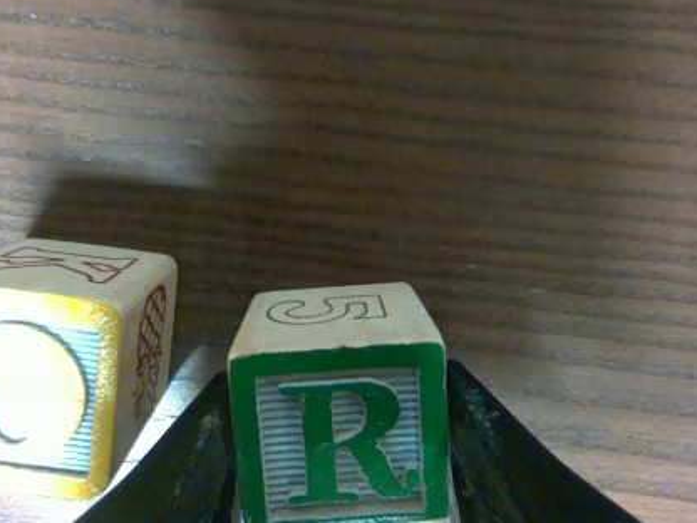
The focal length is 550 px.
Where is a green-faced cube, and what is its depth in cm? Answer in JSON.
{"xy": [337, 369], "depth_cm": 7.6}
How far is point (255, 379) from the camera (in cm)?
7.6
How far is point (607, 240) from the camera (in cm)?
10.3
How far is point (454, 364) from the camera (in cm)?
9.1
